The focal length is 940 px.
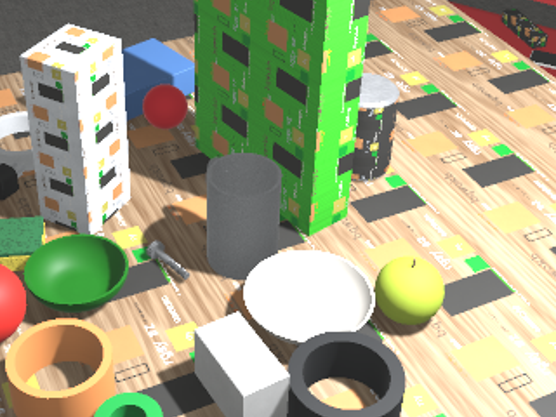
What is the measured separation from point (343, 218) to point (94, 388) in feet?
1.22

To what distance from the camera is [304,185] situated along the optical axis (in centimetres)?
100.2

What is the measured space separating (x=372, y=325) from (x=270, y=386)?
0.17m

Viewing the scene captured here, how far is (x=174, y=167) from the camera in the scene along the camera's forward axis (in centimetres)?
112.3

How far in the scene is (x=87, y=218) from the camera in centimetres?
100.2

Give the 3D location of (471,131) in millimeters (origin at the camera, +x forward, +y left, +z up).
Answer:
(1211, -249, 100)

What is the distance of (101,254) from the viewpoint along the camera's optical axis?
97.4cm

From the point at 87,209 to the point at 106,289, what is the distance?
95 millimetres

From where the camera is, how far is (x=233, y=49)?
1008mm

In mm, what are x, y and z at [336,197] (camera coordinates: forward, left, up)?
(1030, -64, 12)

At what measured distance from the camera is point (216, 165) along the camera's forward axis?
954 millimetres

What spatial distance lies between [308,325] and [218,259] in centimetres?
11.9

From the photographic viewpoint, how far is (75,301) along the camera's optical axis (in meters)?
0.94

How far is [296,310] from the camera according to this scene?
3.090ft

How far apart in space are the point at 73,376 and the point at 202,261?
19.3cm

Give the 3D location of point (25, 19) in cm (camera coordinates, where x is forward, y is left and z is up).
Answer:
(279.1, 76.3, 56.8)

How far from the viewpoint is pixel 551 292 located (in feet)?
3.23
